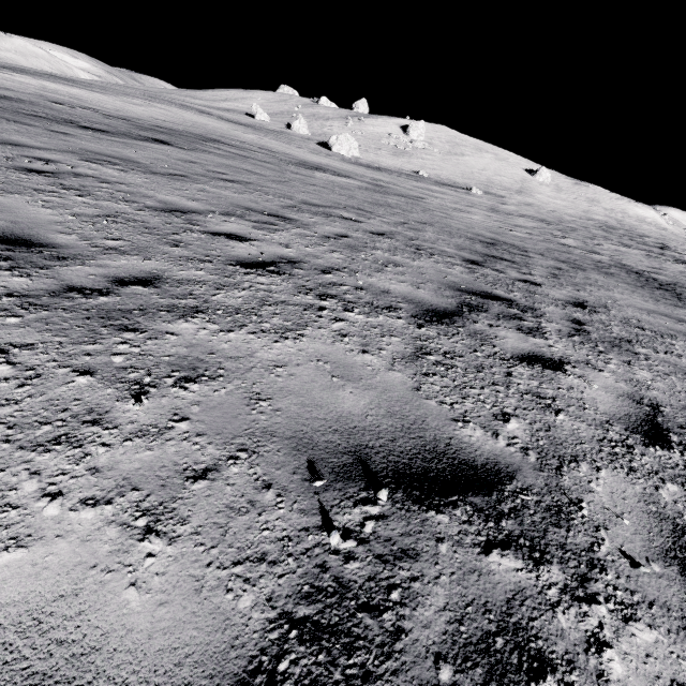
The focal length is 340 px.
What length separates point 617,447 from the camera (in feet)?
8.27

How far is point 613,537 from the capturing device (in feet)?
5.83

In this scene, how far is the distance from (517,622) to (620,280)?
13424mm

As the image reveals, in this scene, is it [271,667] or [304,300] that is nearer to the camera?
[271,667]

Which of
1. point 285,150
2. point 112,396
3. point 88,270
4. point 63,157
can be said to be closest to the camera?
point 112,396

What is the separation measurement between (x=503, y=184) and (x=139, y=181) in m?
58.8

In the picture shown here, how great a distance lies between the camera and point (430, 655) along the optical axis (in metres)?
1.15

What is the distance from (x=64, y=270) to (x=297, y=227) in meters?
3.82

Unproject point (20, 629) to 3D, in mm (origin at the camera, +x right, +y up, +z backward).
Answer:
(-934, -832, -995)

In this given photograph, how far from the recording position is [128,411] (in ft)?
5.64

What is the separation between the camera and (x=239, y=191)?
7609mm

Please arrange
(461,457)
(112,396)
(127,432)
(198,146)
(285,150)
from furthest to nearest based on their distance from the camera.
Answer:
1. (285,150)
2. (198,146)
3. (461,457)
4. (112,396)
5. (127,432)

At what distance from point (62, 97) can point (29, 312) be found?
23.0 metres

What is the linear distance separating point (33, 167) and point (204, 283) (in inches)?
179

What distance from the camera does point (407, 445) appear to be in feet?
6.55

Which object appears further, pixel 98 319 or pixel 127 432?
pixel 98 319

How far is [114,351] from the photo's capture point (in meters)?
2.08

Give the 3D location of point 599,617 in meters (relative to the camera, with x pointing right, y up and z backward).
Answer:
(1.04, -1.12, -1.39)

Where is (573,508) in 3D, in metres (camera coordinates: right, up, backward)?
(1.27, -0.91, -1.88)

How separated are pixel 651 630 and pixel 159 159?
36.7 feet

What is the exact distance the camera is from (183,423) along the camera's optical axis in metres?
1.73

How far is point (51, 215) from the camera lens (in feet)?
12.5

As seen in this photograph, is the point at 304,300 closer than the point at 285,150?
Yes
